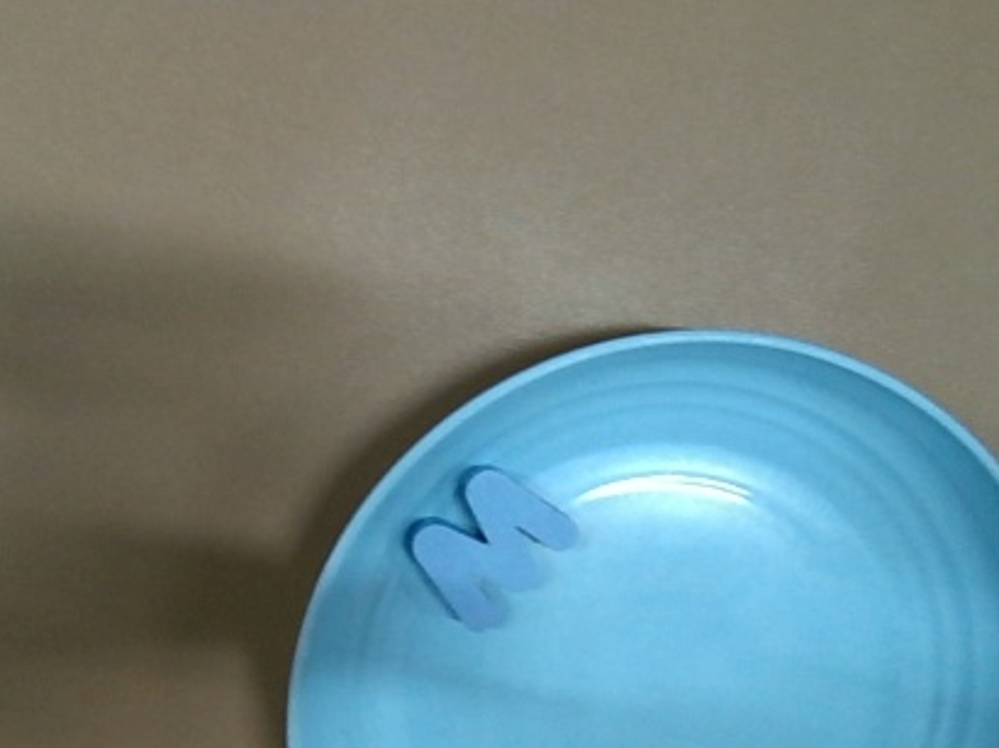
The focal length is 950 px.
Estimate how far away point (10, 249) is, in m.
0.24
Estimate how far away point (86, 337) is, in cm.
24.0
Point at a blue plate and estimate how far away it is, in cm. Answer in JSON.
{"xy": [785, 607], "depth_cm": 25.1}
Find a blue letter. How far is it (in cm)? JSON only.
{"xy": [466, 568], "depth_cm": 23.8}
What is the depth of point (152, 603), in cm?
25.0
